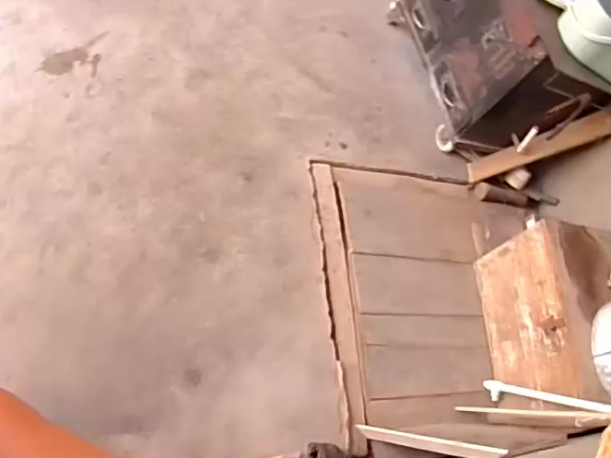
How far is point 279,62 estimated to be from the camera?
70.82 inches

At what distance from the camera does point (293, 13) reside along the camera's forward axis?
1981 millimetres

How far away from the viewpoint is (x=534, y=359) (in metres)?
1.564

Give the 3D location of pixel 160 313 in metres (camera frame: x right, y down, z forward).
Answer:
(-0.346, 0.201, 1.324)

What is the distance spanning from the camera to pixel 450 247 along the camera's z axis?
71.98 inches

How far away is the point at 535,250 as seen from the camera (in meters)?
1.587

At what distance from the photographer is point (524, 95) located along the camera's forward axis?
165.6 centimetres

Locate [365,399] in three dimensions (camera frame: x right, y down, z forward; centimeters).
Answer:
(17.1, 45.1, 149.6)

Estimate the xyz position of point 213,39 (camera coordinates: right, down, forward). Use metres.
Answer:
(-0.274, -0.626, 1.782)

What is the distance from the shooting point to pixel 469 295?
1.806m

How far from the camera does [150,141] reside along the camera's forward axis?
4.943 ft

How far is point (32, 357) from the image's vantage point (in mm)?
1159
